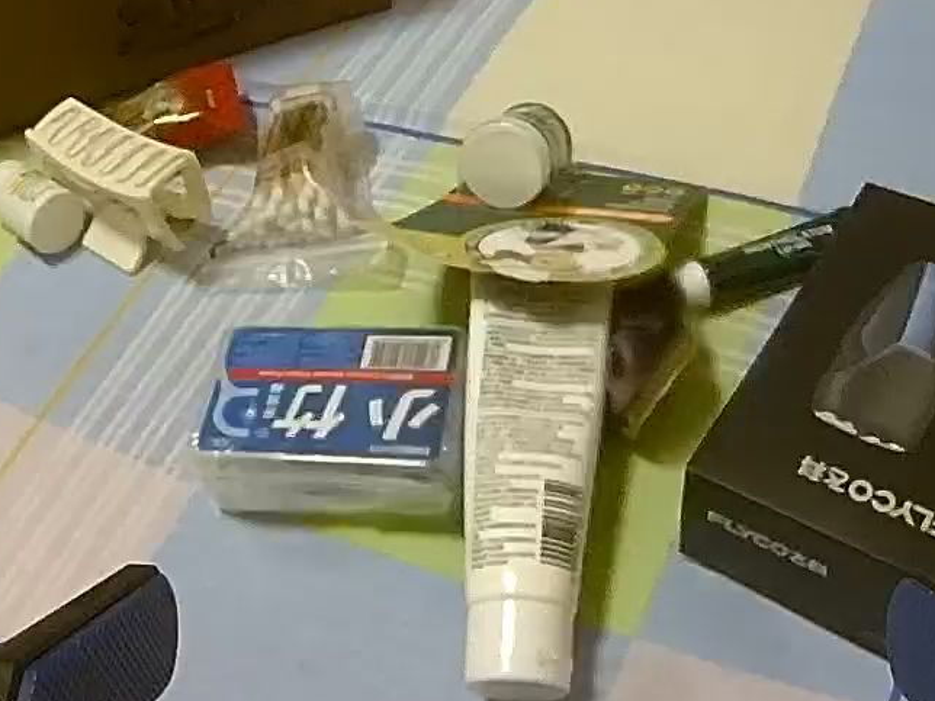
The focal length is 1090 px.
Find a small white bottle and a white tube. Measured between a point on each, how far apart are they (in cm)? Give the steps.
Small white bottle: pixel (31, 206), depth ≈ 40.3 cm
White tube: pixel (539, 337), depth ≈ 32.8 cm
Offset in the image plane ≈ 20.9 cm
Depth offset = 40.3 - 32.8 = 7.5 cm
Total distance = √(offset in the image plane² + depth offset²) = √(20.9² + 7.5²) = 22.2 cm
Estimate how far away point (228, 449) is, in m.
0.315
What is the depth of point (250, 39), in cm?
48.5
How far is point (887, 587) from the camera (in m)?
0.262
